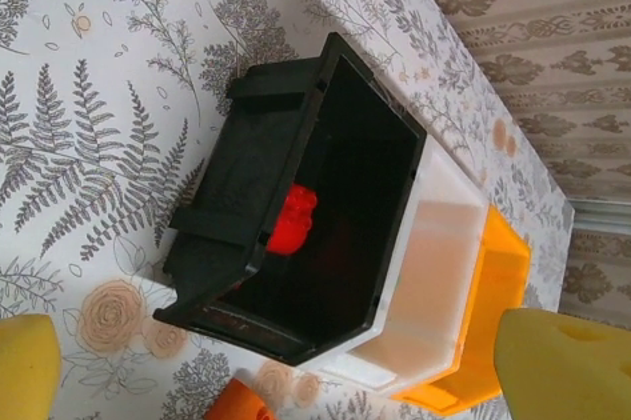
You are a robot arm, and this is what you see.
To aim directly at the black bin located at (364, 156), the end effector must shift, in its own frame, down.
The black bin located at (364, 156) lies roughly 12 in from the fingertips.
